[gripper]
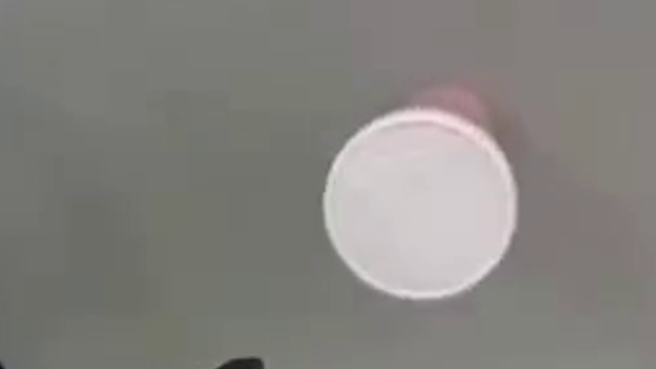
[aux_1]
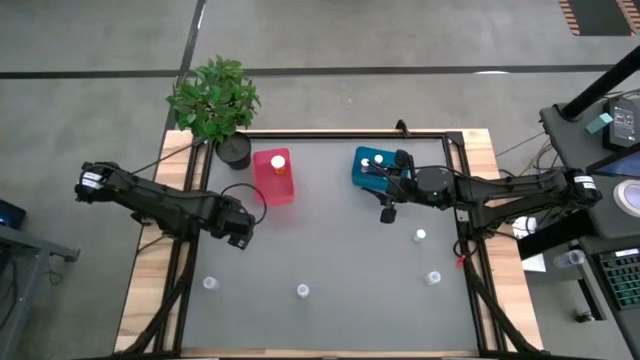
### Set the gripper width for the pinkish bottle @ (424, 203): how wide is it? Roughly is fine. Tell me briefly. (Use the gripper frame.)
I'd put it at 30 millimetres.

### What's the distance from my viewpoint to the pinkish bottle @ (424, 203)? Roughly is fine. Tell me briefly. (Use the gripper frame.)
Roughly 127 millimetres from the viewpoint.

